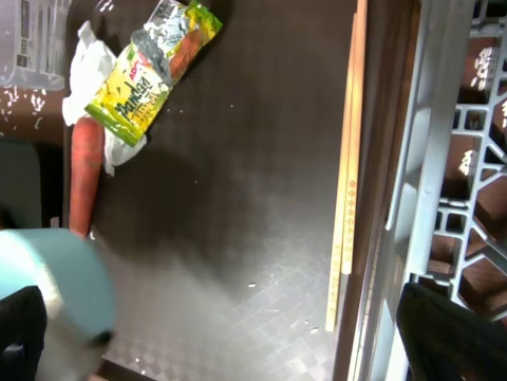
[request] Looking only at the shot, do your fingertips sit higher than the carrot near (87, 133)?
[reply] No.
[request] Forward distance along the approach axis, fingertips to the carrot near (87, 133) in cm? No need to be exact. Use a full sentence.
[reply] The approach-axis offset between the TCP and the carrot is 24 cm.
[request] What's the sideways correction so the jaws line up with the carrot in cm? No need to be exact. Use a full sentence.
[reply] To line the gripper up with the carrot, it needs to move 13 cm to the left.
